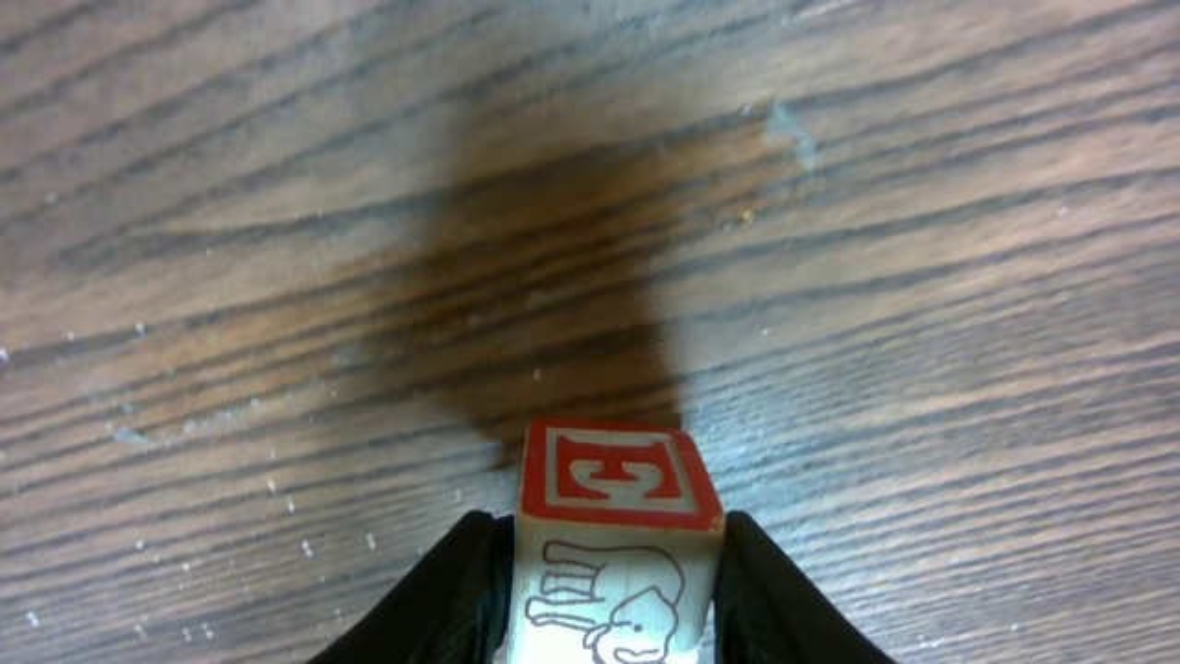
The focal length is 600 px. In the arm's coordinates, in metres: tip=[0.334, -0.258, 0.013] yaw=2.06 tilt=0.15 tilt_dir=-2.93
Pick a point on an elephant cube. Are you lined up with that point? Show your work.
Elephant cube: pixel (620, 524)
Going straight down, the gripper lands at: (585, 544)
Gap right in the picture: about 0.005 m
Gap up in the picture: about 0.010 m
Picture right, in the arm's axes = (cos(yaw), sin(yaw)) = (cos(2.06), sin(2.06)) = (-0.470, 0.883)
Picture up, in the arm's axes = (-sin(yaw), cos(yaw)) = (-0.883, -0.470)
Move = gap right * picture right + gap up * picture up = 0.005 * (-0.470, 0.883) + 0.010 * (-0.883, -0.470) = (-0.011, 0.000) m
Target = tip + move = (0.334, -0.258) + (-0.011, 0.000) = (0.323, -0.258) m
Length of the move = sqrt((-0.011)^2 + 0.000^2) = 0.011 m
Lined up (within 0.02 m)? 0.011 < 0.02, so yes
